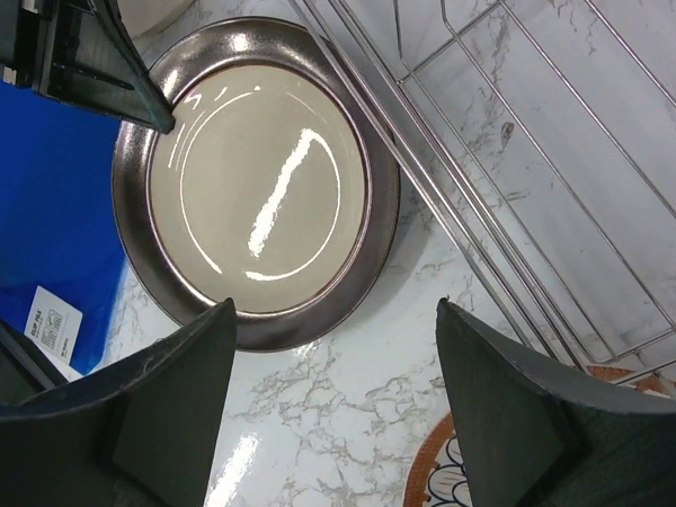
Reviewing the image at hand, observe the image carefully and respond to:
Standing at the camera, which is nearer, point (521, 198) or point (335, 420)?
point (521, 198)

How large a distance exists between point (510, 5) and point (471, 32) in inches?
1.04

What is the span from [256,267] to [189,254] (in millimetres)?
58

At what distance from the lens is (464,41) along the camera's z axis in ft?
0.905

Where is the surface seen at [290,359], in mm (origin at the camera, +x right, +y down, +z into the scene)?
(-36, 79, 328)

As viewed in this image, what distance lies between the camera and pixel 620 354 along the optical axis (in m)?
0.242

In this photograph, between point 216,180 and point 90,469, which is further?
point 216,180

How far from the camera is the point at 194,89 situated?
0.318 m

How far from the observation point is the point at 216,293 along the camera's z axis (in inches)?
12.92

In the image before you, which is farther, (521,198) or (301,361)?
(301,361)

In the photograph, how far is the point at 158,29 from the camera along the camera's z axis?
38.0cm

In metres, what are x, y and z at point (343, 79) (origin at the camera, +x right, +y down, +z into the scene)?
(0.003, -0.106, 0.267)

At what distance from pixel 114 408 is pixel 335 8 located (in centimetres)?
31.0

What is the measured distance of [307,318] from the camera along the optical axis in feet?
0.955

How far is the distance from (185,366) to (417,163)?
22.2 centimetres

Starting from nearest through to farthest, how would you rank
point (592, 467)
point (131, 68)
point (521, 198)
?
point (592, 467)
point (521, 198)
point (131, 68)

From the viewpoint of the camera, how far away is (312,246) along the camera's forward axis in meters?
0.301

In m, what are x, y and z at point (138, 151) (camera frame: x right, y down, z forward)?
(-0.152, -0.077, 0.334)

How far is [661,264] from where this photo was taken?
0.767ft

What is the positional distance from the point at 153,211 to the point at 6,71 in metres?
0.123

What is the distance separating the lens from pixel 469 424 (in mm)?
113

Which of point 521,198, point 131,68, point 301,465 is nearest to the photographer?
point 521,198

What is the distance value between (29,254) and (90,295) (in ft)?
0.321
